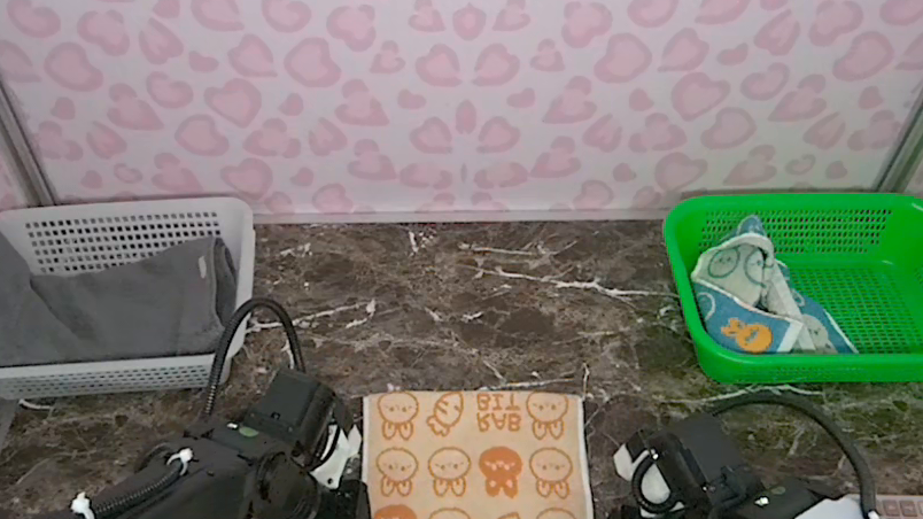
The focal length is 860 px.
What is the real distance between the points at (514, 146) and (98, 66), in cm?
54.9
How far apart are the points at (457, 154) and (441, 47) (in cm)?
16.5
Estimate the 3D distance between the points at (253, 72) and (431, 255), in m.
0.34
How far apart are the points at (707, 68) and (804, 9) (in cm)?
12.5
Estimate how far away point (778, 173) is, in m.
1.22
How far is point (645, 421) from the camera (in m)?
1.02
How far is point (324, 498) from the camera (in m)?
0.79
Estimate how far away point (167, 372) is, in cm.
99.0
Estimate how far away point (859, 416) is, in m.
1.02
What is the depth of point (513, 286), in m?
1.16
